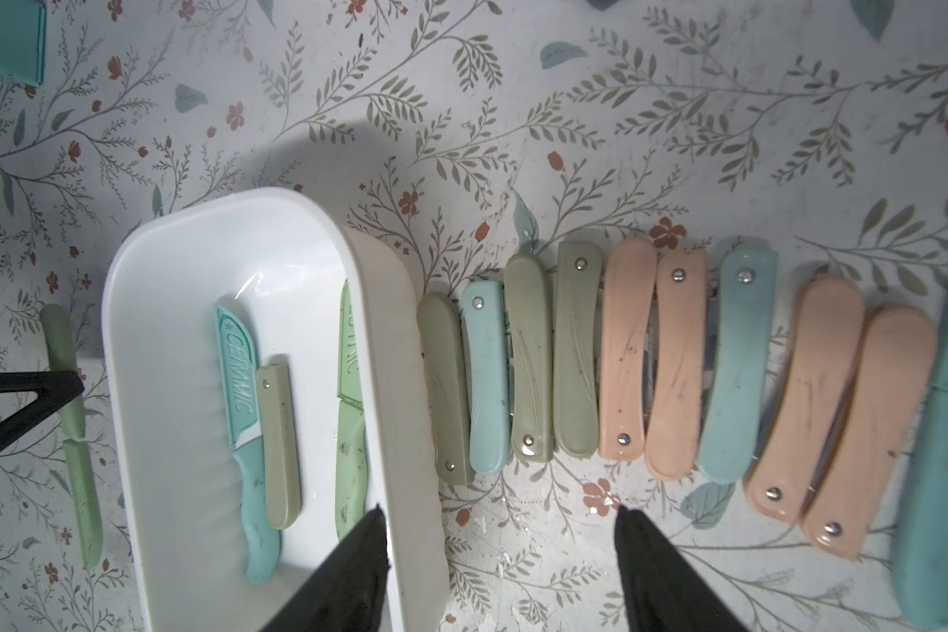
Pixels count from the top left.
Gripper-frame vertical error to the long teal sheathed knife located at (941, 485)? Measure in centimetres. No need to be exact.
Move 3 cm down.
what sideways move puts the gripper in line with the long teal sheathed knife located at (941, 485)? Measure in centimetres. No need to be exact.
Best guess: 17 cm to the right.
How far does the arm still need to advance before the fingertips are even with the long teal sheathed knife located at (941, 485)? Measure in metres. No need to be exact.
Something like 0.04 m.
